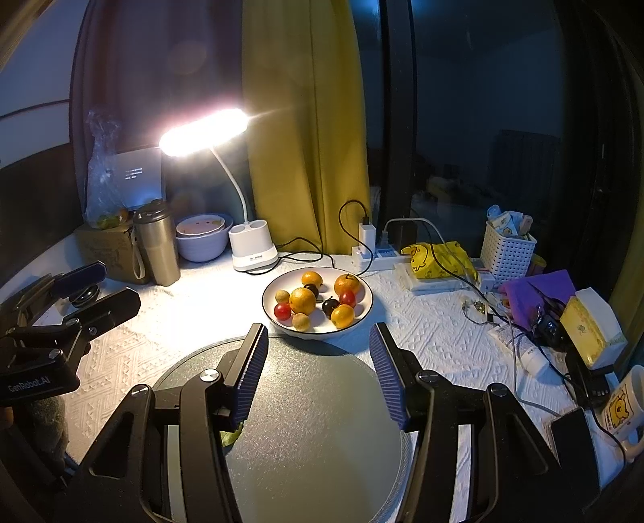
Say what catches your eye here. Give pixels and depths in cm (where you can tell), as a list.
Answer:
- white basket [507,252]: 38.2 cm
- tissue box [590,330]
- mug [624,406]
- dark plum [330,306]: 37.4 cm
- white bowl [364,312]: 37.6 cm
- round grey tray [322,402]: 25.2 cm

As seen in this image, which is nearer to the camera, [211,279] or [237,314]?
[237,314]

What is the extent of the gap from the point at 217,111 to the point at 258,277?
39.4 centimetres

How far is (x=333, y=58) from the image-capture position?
0.338 m

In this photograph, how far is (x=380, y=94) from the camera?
43.7 cm

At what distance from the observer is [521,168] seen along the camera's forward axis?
1.629 feet

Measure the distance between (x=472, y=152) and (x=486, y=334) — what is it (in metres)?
0.441

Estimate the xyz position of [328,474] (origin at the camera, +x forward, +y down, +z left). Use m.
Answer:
(0.174, 0.202, -0.009)

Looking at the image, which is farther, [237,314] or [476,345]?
[237,314]

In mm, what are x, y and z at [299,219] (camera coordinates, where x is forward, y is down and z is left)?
(551, -99, 44)

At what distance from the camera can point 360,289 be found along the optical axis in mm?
421

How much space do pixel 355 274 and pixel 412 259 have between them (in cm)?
12.0

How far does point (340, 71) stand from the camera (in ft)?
1.142

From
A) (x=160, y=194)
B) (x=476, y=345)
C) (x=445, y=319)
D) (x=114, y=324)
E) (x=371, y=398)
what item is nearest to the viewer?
(x=114, y=324)

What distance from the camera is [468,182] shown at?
0.527m

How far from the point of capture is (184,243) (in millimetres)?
477

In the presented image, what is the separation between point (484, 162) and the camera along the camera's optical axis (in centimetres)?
49.9

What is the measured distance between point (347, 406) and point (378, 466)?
0.083 meters
